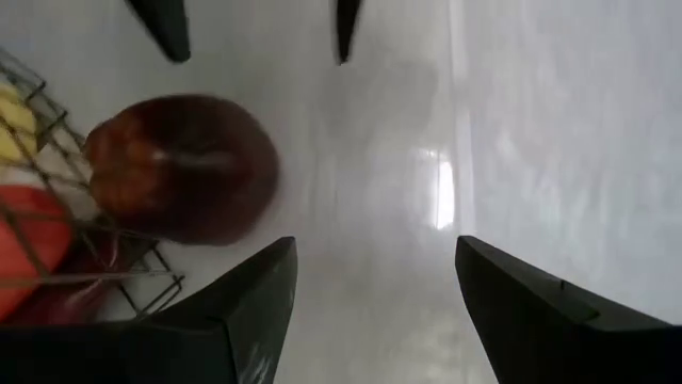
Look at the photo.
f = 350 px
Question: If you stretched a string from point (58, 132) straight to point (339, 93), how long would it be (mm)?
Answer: 174 mm

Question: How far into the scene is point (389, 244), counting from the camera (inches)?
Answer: 7.2 in

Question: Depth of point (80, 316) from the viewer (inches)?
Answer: 7.3 in

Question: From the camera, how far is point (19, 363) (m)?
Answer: 0.037 m

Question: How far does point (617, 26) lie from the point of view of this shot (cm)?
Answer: 18.8 cm

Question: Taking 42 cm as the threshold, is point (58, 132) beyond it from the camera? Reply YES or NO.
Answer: NO

